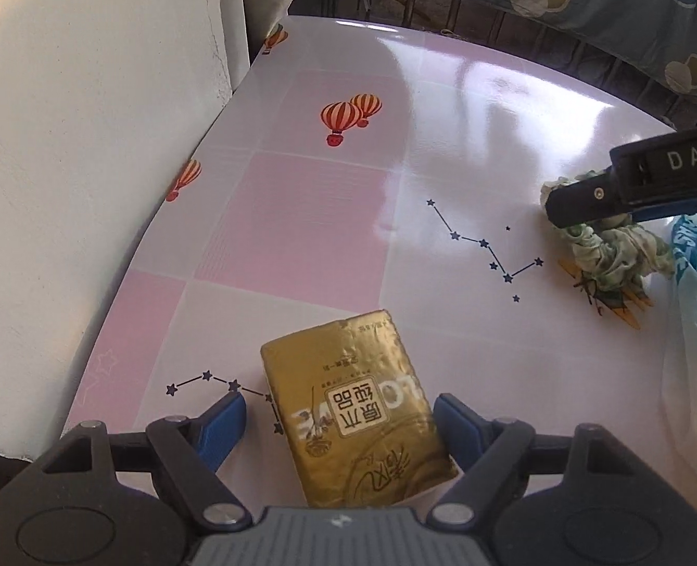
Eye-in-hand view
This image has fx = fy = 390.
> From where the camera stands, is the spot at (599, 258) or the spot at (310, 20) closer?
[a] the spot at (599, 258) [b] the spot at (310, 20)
a
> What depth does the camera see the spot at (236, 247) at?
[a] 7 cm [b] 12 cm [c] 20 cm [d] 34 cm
c
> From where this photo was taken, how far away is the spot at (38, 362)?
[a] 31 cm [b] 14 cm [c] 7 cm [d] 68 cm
b
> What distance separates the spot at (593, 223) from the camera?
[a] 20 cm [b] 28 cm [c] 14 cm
a
